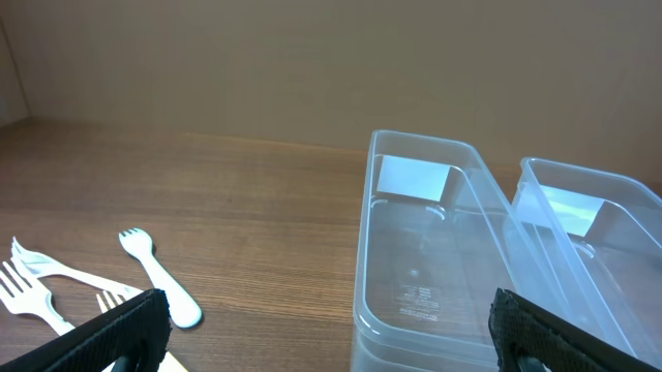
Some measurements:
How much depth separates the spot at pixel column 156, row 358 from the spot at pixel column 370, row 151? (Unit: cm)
28.6 centimeters more distance.
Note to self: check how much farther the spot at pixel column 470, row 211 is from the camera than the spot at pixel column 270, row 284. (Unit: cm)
Approximately 10.5 centimeters.
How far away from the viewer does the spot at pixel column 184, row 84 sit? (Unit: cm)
Approximately 57.6 centimeters.
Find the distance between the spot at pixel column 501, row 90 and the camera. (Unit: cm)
I'd estimate 56.7 centimeters.
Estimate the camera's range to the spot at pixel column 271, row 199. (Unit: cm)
It's about 45.0 centimeters away.
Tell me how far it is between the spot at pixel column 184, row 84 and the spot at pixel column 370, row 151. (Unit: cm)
Roughly 38.4 centimeters in a straight line.
